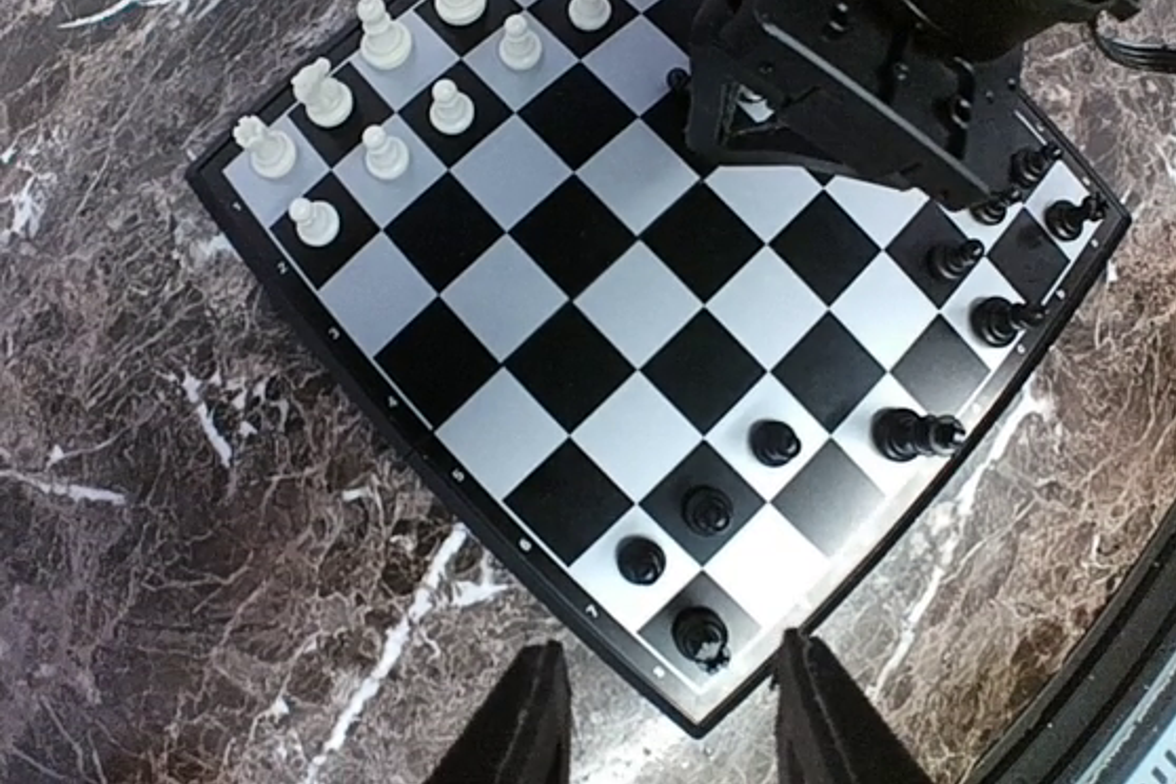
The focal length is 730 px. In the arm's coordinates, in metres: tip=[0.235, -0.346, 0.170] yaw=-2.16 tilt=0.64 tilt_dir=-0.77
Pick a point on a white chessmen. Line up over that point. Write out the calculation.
White chessmen: at (386, 45)
Where the gripper would land: (614, 543)
Error right in the picture ≈ -0.084 m
Error up in the picture ≈ 0.174 m
Picture right, in the arm's axes = (cos(yaw), sin(yaw)) = (cos(-2.16), sin(-2.16)) = (-0.556, -0.831)
Picture up, in the arm's axes = (-sin(yaw), cos(yaw)) = (0.831, -0.556)
Move = error right * picture right + error up * picture up = -0.084 * (-0.556, -0.831) + 0.174 * (0.831, -0.556) = (0.191, -0.027) m
New position = tip + move = (0.235, -0.346) + (0.191, -0.027) = (0.426, -0.373) m
Distance to move = sqrt(0.191^2 + (-0.027)^2) = 0.193 m
Lined up to begin with (within 0.02 m)? 0.193 >= 0.02, so no
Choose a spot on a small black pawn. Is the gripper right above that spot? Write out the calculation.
Small black pawn: at (1065, 218)
Where the gripper would land: (614, 543)
Error right in the picture ≈ 0.182 m
Error up in the picture ≈ 0.114 m
Picture right, in the arm's axes = (cos(yaw), sin(yaw)) = (cos(-2.16), sin(-2.16)) = (-0.556, -0.831)
Picture up, in the arm's axes = (-sin(yaw), cos(yaw)) = (0.831, -0.556)
Move = error right * picture right + error up * picture up = 0.182 * (-0.556, -0.831) + 0.114 * (0.831, -0.556) = (-0.006, -0.215) m
New position = tip + move = (0.235, -0.346) + (-0.006, -0.215) = (0.229, -0.561) m
Distance to move = sqrt((-0.006)^2 + (-0.215)^2) = 0.215 m
Lined up (within 0.02 m)? 0.215 >= 0.02, so no
